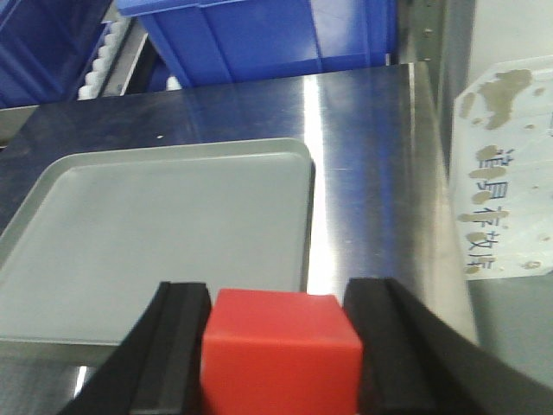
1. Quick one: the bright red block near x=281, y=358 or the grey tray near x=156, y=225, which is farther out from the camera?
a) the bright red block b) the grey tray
b
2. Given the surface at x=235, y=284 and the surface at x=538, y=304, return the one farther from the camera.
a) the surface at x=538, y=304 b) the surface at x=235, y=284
a
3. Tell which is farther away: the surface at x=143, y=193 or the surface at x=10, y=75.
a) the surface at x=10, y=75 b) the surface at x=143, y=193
a
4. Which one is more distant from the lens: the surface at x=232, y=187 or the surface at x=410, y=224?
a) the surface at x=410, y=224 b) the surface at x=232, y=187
b
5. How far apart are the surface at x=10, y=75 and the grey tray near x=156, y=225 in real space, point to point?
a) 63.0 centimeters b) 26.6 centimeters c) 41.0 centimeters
c
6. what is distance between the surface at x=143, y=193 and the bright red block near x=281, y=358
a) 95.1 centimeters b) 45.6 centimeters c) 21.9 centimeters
b
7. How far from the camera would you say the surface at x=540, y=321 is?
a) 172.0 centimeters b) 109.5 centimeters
b
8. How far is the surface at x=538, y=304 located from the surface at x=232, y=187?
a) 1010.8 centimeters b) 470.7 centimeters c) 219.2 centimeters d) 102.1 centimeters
d
